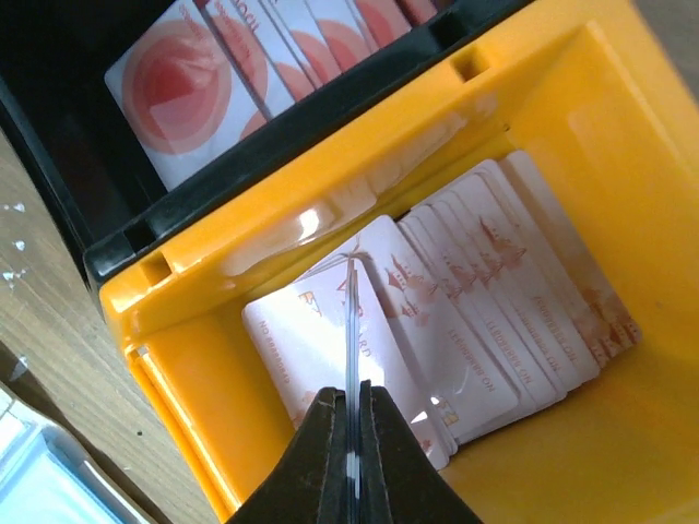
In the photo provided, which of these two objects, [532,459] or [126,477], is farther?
[126,477]

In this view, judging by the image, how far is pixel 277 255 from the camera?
5.71 inches

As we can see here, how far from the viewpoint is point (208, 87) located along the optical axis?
0.172 metres

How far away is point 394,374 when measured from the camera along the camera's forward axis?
6.30 inches

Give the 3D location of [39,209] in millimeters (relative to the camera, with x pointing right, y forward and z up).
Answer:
(-147, 200, 26)

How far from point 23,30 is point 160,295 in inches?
5.01

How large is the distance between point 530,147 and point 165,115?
5.76 inches

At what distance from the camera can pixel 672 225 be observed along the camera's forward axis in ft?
0.334

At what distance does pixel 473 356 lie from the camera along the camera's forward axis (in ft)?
0.514

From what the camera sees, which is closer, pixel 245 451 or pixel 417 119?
pixel 417 119

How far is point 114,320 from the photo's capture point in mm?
112

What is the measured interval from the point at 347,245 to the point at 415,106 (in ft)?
0.245

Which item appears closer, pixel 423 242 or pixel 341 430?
pixel 341 430

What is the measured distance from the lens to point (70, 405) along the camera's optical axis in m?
0.199

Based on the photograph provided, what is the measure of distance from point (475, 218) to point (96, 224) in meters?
0.137

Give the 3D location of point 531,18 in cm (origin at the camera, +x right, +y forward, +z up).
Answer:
(3.9, 9.2, 5.4)

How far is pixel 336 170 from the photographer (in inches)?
3.92

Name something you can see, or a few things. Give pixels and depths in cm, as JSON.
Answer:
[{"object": "orange bin", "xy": [208, 360], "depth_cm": 15.7}, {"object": "pale card", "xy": [380, 347], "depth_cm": 16.1}]
